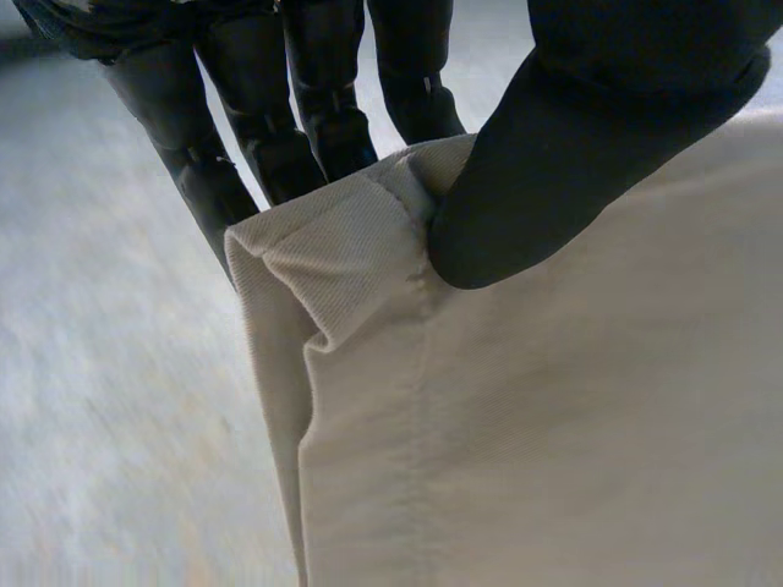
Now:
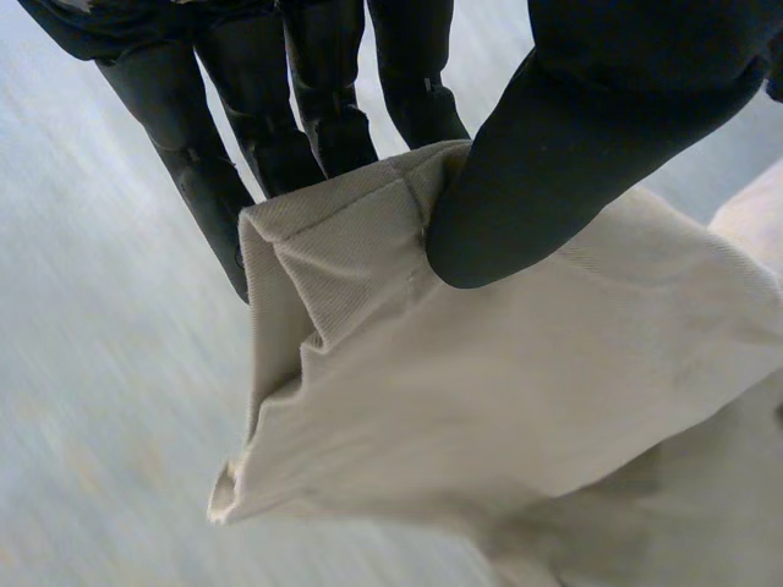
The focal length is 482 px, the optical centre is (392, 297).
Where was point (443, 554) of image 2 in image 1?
out of view
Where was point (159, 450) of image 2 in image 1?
out of view
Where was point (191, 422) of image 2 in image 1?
out of view
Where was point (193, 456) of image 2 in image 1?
out of view
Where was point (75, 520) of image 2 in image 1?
out of view
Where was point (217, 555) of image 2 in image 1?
out of view
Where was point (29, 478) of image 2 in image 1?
out of view
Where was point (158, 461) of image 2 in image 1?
out of view
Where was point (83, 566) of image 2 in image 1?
out of view
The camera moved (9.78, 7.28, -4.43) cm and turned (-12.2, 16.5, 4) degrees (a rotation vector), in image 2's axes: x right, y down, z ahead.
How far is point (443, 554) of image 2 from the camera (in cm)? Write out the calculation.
Same point in image 1: out of view, so can't triangulate
Depth by eye ≈ 56.9 cm
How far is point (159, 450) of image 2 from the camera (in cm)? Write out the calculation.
Same point in image 1: out of view, so can't triangulate
Depth by eye ≈ 54.5 cm
